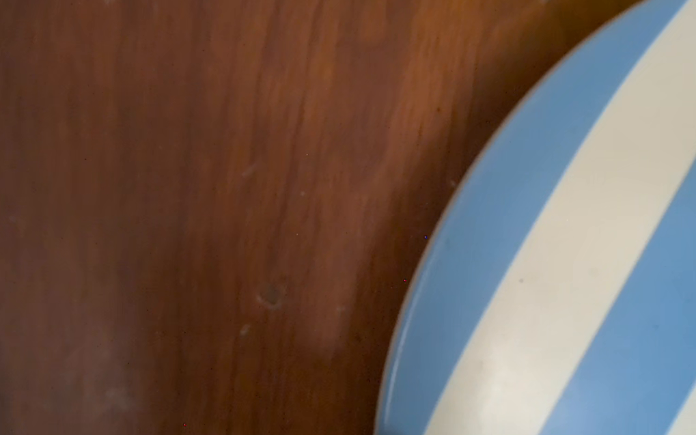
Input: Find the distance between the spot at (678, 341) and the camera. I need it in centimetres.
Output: It's 10.7 cm away.
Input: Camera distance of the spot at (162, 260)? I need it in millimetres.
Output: Looks like 89 mm.
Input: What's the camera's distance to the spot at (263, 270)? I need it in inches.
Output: Roughly 3.6 in from the viewpoint.
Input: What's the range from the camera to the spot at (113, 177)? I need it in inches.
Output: It's roughly 3.4 in from the lens.
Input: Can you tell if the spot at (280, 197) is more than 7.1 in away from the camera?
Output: No
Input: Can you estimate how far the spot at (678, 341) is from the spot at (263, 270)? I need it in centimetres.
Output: It's about 10.1 cm.
